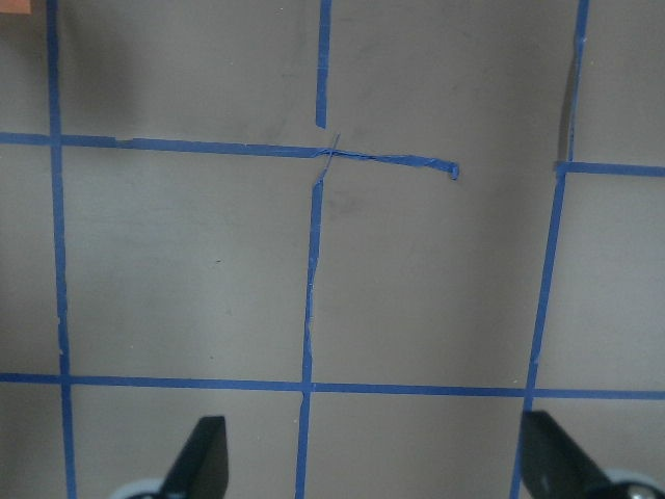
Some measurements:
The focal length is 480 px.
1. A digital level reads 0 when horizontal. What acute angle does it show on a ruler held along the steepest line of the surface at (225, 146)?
0°
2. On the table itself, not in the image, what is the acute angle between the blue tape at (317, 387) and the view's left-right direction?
3°
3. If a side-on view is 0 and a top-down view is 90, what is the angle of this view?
79°
